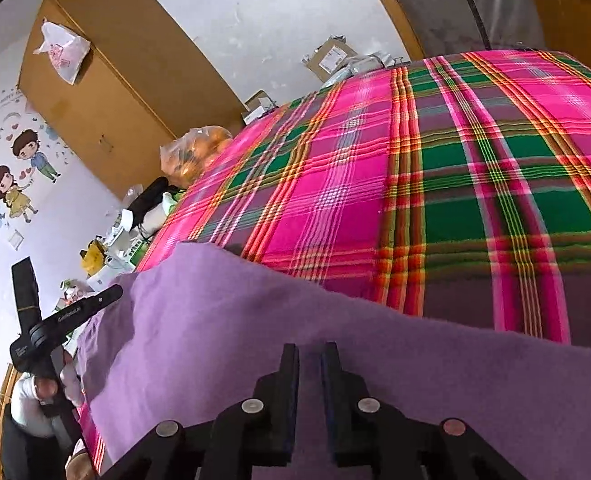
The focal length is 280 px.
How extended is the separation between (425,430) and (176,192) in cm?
107.4

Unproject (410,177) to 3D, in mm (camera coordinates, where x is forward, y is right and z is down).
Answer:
(197, 86, -50)

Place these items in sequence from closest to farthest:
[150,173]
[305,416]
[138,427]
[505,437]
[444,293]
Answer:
[505,437] < [305,416] < [444,293] < [138,427] < [150,173]

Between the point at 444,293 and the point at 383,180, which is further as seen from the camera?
the point at 383,180

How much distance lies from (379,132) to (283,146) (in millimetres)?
159

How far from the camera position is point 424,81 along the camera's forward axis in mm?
325

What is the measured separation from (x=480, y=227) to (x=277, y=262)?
0.14 meters

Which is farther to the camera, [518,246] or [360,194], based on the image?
[360,194]

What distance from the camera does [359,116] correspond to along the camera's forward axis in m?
0.33

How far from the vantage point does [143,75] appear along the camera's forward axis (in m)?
1.02

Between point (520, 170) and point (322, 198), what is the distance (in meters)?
0.16

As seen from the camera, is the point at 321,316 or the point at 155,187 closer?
the point at 321,316

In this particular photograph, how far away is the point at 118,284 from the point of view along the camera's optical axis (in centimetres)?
31.7

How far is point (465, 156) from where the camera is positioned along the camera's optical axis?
178mm

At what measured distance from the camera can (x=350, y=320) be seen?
12.2 centimetres

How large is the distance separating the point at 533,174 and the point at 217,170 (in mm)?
499

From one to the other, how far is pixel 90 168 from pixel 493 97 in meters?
2.09

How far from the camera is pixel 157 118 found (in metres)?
1.10

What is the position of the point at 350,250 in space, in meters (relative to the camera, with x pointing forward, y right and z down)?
(0.178, 0.036, 0.006)

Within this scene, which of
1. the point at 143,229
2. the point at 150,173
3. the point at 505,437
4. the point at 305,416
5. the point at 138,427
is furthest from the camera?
the point at 150,173

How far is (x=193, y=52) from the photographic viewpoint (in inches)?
52.34

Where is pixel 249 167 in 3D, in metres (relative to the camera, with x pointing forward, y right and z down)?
(0.409, -0.070, -0.111)

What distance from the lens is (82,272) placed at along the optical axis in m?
1.38
